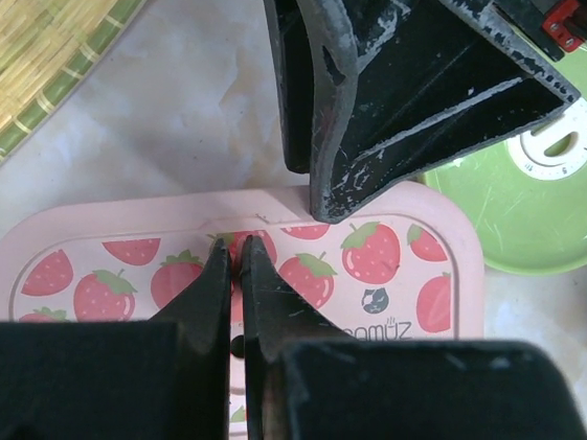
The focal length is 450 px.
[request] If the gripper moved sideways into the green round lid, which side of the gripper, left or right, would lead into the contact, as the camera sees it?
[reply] right
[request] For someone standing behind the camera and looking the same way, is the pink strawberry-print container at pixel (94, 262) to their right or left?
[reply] left
